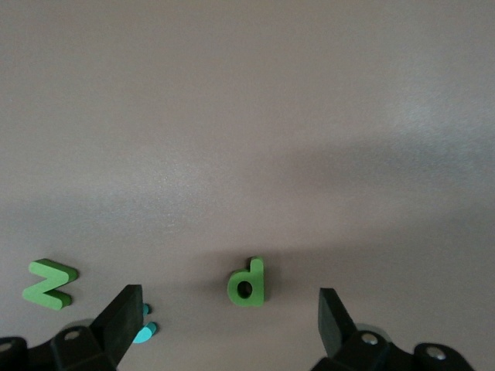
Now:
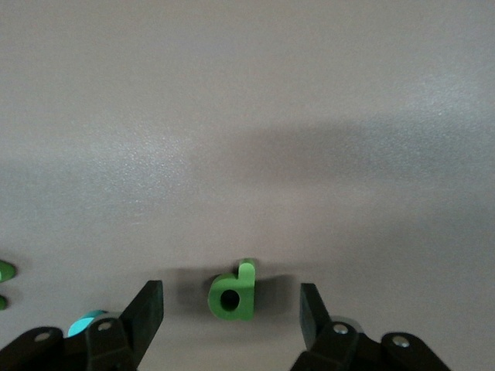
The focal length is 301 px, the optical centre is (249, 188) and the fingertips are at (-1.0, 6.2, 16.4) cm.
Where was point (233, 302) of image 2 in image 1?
[247, 290]
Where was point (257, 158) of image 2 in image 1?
[260, 176]
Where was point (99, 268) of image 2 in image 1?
[141, 269]
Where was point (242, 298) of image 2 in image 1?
[254, 288]
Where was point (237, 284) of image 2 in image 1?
[249, 276]
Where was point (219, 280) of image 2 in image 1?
[235, 274]
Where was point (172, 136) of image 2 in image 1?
[194, 163]
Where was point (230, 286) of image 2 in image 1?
[244, 278]
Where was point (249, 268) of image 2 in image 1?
[259, 263]
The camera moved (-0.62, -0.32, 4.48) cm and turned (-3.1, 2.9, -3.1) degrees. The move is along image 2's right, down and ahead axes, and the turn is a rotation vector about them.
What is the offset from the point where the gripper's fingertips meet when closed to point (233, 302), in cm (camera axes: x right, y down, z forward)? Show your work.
Same point in image 1: (247, 290)
Lens distortion: small
Corrected for the turn = (247, 290) rotated by (3.1, -2.9, 3.1) degrees = (227, 272)
Disparity in y = 272 - 302 = -30 px
Pixels from centre = 272 - 188 = 84 px
Depth = (focal length · move down - pixels from centre · move ahead) / disparity = (301 · (-0.32) - 84 · 4.48) / (-30) = (-96.32 - 376.32) / (-30) = -472.64 / (-30) = 15.8 cm
Right of the camera = (x - centre x) · depth / focal length = (233 - 249) · 15.8 / 301 = -0.8 cm
Down from the camera = (y - centre y) · depth / focal length = (302 - 188) · 15.8 / 301 = 6.0 cm
Offset = (right, down, depth) - fingertips = (-0.8, 6.0, 15.8) - (-1.0, 6.2, 16.4) = (0.2, -0.2, -0.6) cm
Would the fingertips close on that exact spot? yes
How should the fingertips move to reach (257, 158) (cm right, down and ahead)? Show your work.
Same point in image 1: (260, 176)
Lens distortion: small
Corrected for the turn = (260, 176) rotated by (3.1, -2.9, 3.1) degrees = (246, 160)
Disparity in x = 246 - 257 = -11 px
Pixels from centre = 246 - 249 = -3 px
Depth = (focal length · move right - pixels from centre · move ahead) / disparity = (301 · (-0.62) - (-3) · 4.48) / (-11) = (-186.62 - (-13.44)) / (-11) = -173.18 / (-11) = 15.7 cm
Right of the camera = (x - centre x) · depth / focal length = (257 - 249) · 15.7 / 301 = 0.4 cm
Down from the camera = (y - centre y) · depth / focal length = (158 - 188) · 15.7 / 301 = -1.6 cm
Offset = (right, down, depth) - fingertips = (0.4, -1.6, 15.7) - (-1.0, 6.2, 16.4) = (1.4, -7.8, -0.7) cm
Would the fingertips close on that exact spot? no
